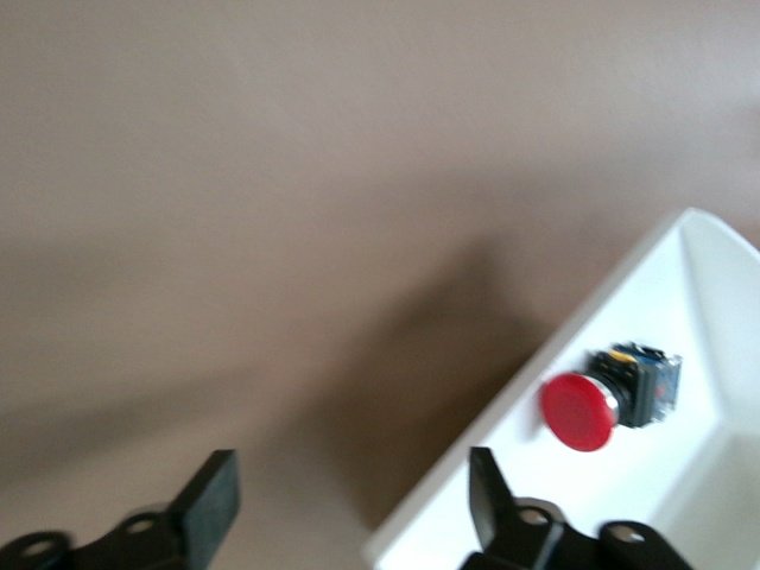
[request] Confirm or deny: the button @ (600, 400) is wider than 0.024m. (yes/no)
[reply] yes
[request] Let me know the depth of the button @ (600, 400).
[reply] around 10.1in
